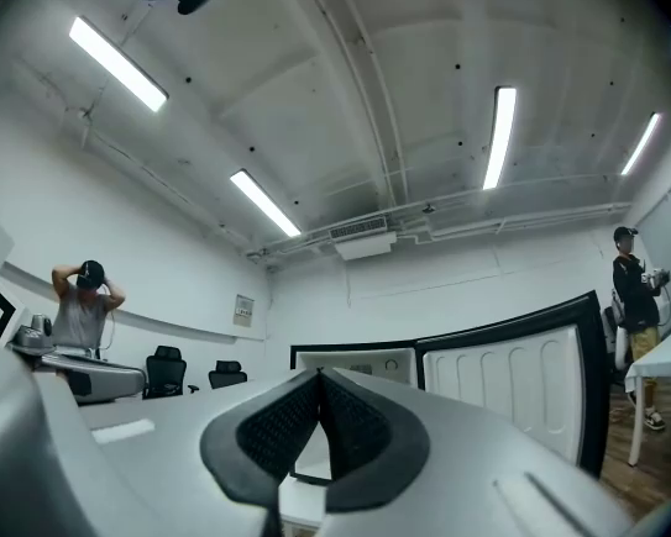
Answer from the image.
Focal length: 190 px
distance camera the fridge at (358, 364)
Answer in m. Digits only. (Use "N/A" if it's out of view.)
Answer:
0.72
